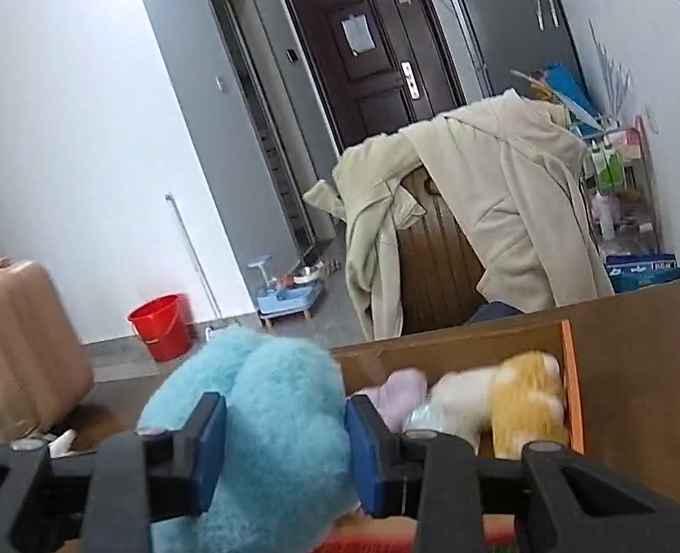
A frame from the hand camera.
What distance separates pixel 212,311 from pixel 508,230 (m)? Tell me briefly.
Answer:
Measured in 3D, the distance from pixel 212,311 to pixel 508,230 is 2.32 m.
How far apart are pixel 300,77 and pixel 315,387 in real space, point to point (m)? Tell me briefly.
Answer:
Measured in 3D, the distance from pixel 300,77 to pixel 315,387 is 4.61 m.
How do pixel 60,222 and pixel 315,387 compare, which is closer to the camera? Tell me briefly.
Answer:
Between pixel 315,387 and pixel 60,222, the nearer to the camera turns out to be pixel 315,387.
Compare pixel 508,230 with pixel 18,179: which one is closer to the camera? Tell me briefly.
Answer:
Of pixel 18,179 and pixel 508,230, the one nearer the lens is pixel 508,230.
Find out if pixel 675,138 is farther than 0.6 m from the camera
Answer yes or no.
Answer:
Yes.
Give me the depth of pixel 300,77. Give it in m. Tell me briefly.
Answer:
From where the picture was taken, pixel 300,77 is about 4.43 m away.
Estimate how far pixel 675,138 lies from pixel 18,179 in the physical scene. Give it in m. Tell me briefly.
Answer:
Straight-line distance, pixel 18,179 to pixel 675,138: 3.47 m.
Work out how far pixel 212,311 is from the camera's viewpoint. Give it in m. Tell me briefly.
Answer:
Seen from the camera, pixel 212,311 lies at a depth of 3.12 m.
